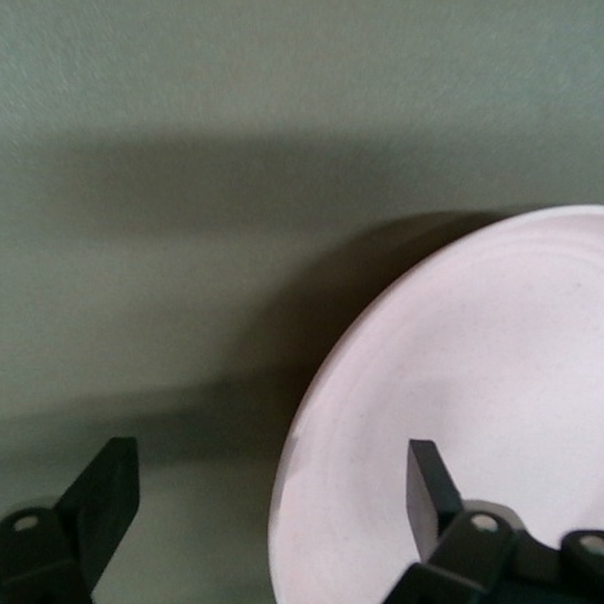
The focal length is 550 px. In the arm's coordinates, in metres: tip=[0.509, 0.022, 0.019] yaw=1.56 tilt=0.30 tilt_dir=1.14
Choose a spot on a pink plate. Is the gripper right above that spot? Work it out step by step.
Pink plate: at (568, 348)
Going straight down, the gripper lands at: (271, 479)
Error right in the image: about 0.117 m
Error up in the image: about 0.023 m
Image right, in the arm's axes = (cos(yaw), sin(yaw)) = (cos(1.56), sin(1.56)) = (0.011, 1.000)
Image up, in the arm's axes = (-sin(yaw), cos(yaw)) = (-1.000, 0.011)
Move = error right * image right + error up * image up = 0.117 * (0.011, 1.000) + 0.023 * (-1.000, 0.011) = (-0.022, 0.117) m
Target = tip + move = (0.509, 0.022) + (-0.022, 0.117) = (0.487, 0.139) m
Length of the move = sqrt((-0.022)^2 + 0.117^2) = 0.119 m
Lined up (within 0.02 m)? 0.119 >= 0.02, so no
